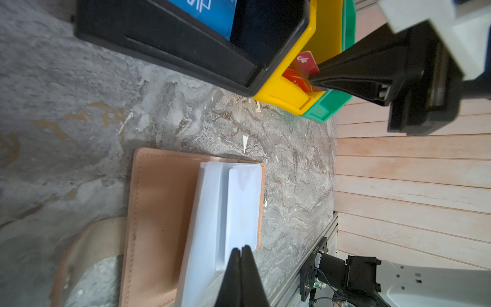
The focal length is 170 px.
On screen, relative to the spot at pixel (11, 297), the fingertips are higher.
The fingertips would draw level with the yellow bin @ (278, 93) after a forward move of 5 inches.
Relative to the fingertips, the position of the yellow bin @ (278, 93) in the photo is higher.
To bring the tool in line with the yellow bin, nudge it right.
